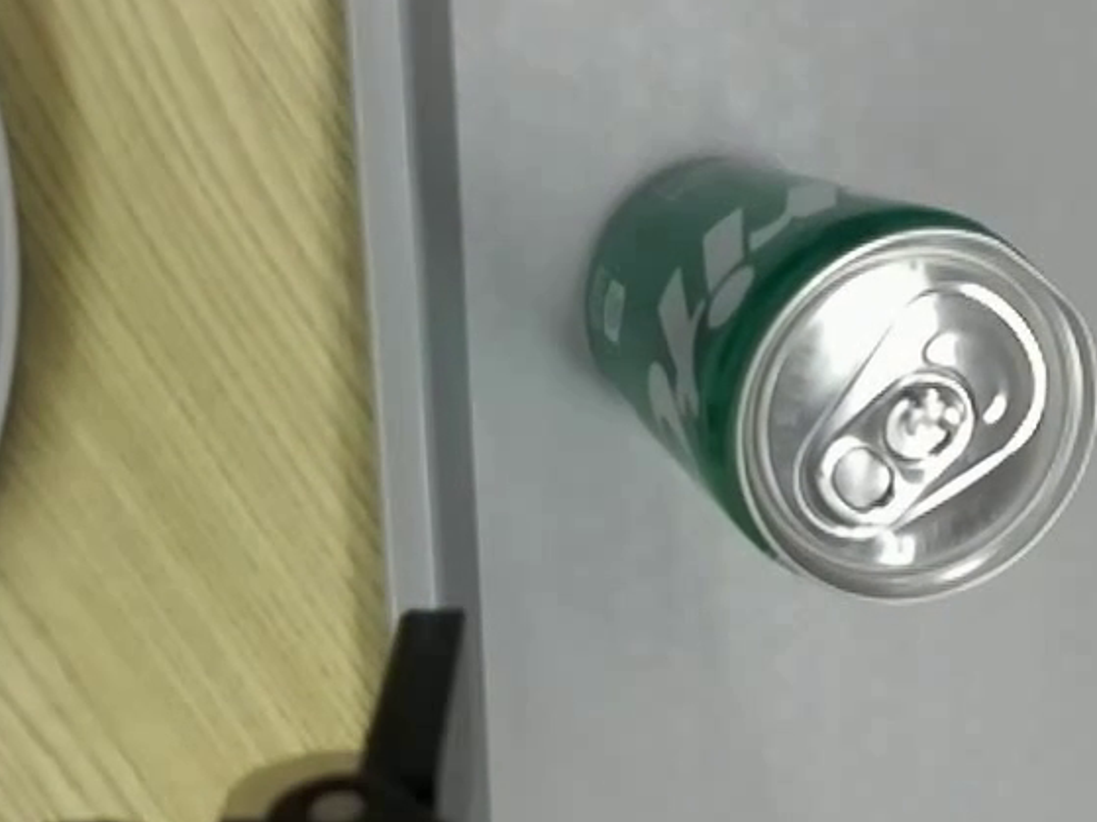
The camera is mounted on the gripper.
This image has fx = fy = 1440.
Edge to edge, the silver can lid @ (917, 412) spans 5.2 centimeters.
